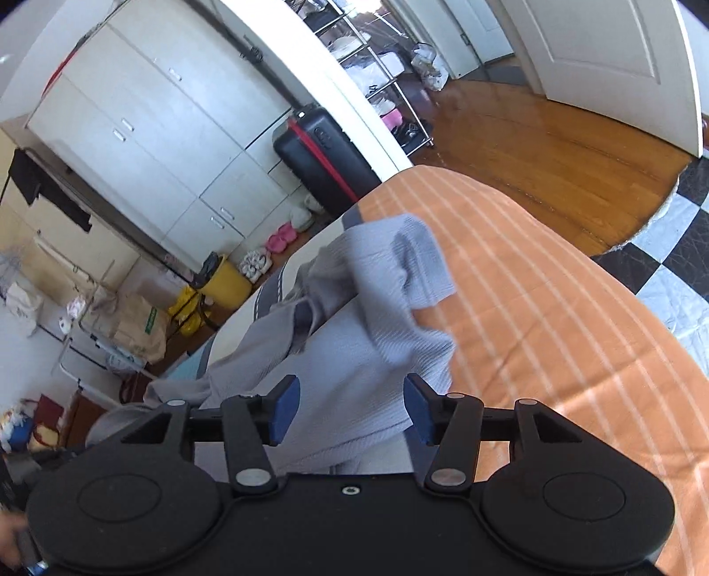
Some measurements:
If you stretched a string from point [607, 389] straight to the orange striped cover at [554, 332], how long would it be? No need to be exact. 6 cm
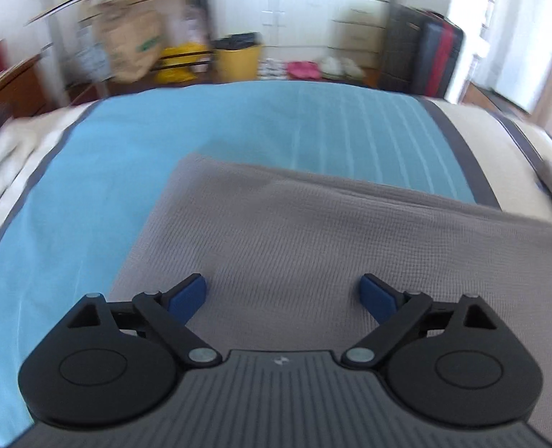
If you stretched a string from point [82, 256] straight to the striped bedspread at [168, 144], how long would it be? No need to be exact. 14 cm
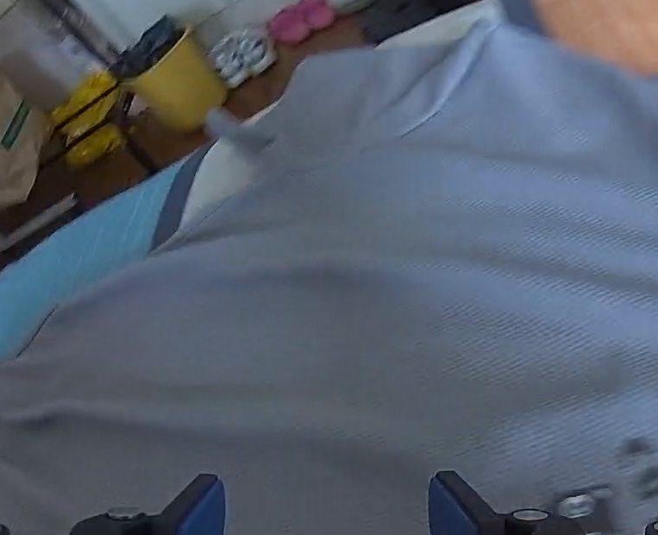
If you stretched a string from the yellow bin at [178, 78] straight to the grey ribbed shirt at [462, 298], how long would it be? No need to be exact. 140 cm
